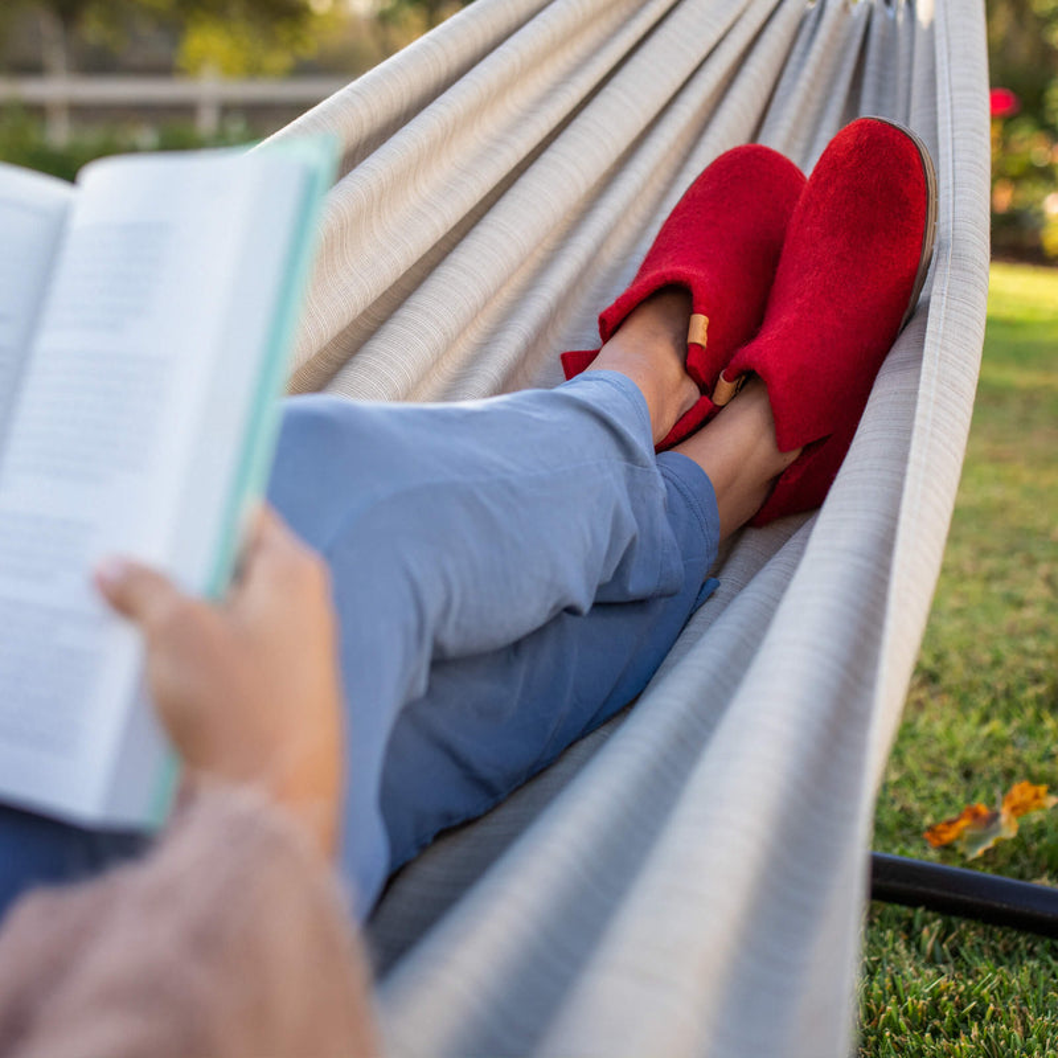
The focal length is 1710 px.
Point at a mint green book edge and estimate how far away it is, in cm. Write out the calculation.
Position in the image: (265, 394)
Endpoints: (159, 823), (323, 135)
Span in the image = √((323 - 159)² + (823 - 135)²) = 707 px
Actual span ≈ 22.3 cm
Depth = focal length × actual span / span in the image = 1710 × 22.3 / 707 = 53.9 cm
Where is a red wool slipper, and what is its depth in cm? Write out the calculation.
Position in the image: (841, 300)
Endpoints: (770, 519), (889, 122)
Span in the image = √((889 - 770)² + (519 - 122)²) = 414 px
Actual span ≈ 22.6 cm
Depth = focal length × actual span / span in the image = 1710 × 22.6 / 414 = 93.3 cm
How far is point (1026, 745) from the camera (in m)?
1.115
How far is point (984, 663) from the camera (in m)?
1.258
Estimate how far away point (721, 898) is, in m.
0.556
